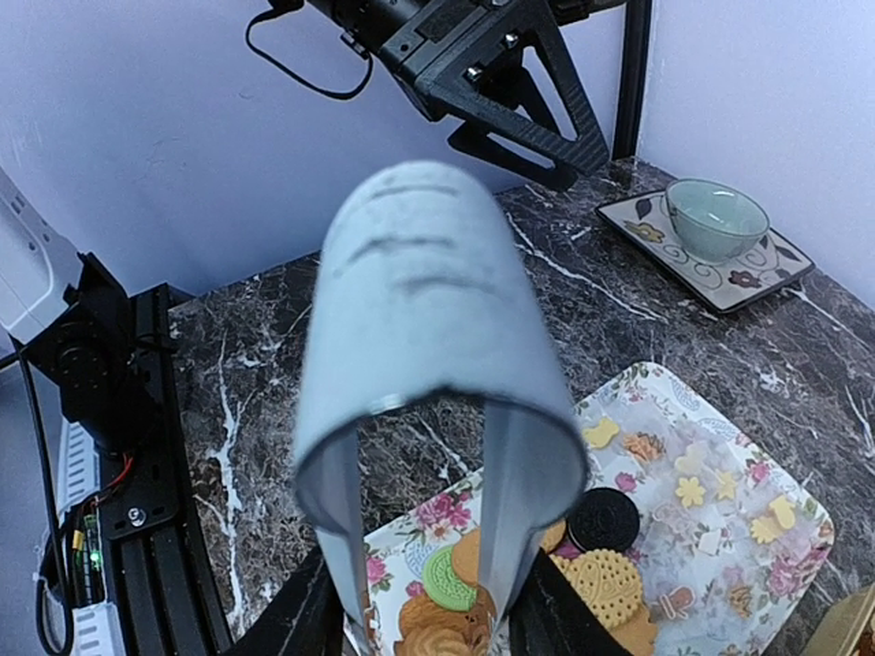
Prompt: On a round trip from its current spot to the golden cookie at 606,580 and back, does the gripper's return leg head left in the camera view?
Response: yes

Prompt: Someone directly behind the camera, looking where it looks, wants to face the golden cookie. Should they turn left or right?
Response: right

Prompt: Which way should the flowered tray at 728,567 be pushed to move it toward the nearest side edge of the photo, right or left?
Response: right

